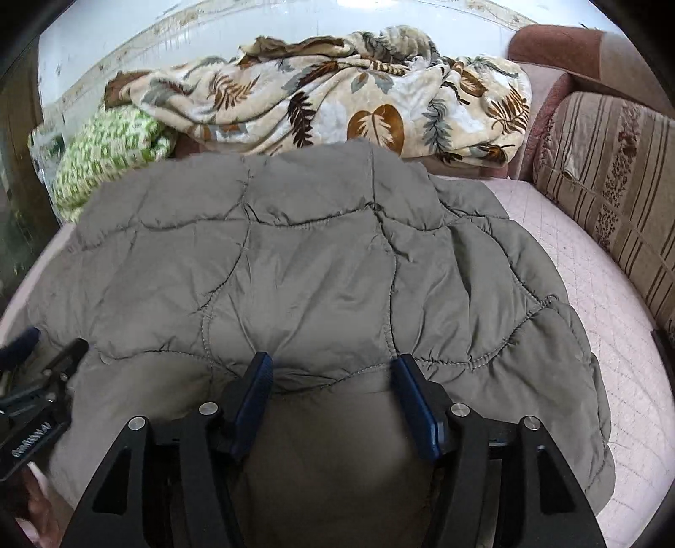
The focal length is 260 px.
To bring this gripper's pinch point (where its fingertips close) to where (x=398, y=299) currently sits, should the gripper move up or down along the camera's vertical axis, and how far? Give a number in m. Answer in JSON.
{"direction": "up", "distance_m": 0.033}

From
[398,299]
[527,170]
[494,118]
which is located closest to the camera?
[398,299]

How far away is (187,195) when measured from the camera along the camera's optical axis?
0.505 ft

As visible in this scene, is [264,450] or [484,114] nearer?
[264,450]

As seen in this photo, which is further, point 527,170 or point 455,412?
point 527,170

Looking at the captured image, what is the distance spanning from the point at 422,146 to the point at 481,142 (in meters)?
0.126

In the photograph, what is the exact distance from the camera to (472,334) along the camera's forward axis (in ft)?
0.350

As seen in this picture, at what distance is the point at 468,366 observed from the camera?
9.9 centimetres

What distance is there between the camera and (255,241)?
135 mm

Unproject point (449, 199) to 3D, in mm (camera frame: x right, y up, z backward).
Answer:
(95, 75, -189)

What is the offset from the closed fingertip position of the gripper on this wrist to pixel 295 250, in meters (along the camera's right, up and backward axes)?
(-0.021, 0.057, -0.002)

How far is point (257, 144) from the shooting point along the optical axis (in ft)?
1.400

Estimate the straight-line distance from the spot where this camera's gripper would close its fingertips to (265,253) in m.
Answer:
0.067

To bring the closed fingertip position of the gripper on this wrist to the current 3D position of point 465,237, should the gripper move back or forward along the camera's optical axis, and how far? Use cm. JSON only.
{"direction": "forward", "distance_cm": 2.1}

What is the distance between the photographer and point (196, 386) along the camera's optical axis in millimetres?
94

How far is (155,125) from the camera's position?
36.1cm

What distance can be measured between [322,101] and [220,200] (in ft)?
1.290

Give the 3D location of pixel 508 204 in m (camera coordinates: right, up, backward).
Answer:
(0.312, 0.153, -0.367)

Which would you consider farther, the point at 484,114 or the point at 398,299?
the point at 484,114

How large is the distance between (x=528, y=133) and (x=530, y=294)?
0.575 m

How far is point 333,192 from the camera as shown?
0.495 ft

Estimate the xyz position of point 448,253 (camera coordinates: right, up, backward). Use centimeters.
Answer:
(6.5, 2.1, -13.7)

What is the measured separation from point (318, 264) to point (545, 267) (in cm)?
14.7

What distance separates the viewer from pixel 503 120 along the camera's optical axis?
372 mm

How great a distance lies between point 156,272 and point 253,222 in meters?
0.064

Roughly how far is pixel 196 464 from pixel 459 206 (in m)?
0.220

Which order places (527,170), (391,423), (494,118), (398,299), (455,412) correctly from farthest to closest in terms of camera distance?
(527,170) > (494,118) > (398,299) > (391,423) > (455,412)
